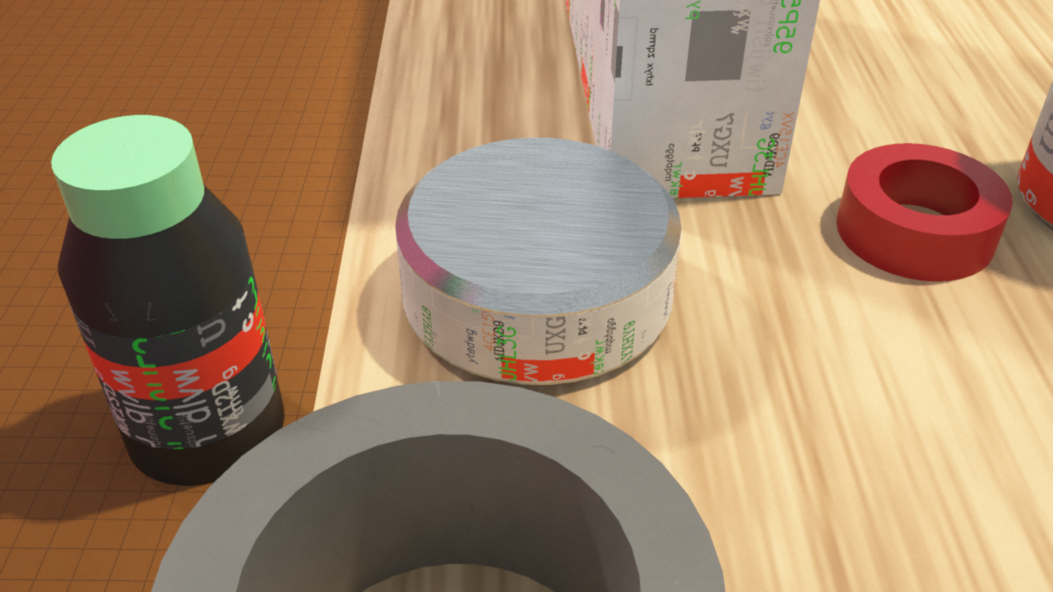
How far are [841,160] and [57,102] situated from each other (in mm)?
311

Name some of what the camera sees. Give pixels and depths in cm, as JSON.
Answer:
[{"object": "can", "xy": [538, 260], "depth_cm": 28.8}]

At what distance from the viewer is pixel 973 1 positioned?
0.489m

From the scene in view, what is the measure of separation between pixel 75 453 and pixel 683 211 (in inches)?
8.21

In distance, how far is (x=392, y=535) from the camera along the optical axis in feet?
0.795

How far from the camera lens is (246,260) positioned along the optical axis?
0.826 ft

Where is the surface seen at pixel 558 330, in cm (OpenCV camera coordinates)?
(0.9, 0.9, 28.2)

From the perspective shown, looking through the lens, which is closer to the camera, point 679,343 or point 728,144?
point 679,343

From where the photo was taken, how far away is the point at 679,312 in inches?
12.76

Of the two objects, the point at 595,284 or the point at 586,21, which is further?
the point at 586,21

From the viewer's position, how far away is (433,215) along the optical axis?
0.997 ft

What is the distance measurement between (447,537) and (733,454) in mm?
83

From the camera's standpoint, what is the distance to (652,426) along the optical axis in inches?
11.37

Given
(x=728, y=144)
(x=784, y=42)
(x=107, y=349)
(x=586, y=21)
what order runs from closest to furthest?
1. (x=107, y=349)
2. (x=784, y=42)
3. (x=728, y=144)
4. (x=586, y=21)

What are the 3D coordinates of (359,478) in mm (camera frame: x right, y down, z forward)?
(-36, 40, 225)

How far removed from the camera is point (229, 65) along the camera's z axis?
44.4cm

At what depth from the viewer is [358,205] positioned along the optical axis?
367 millimetres

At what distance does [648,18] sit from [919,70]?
0.174 meters
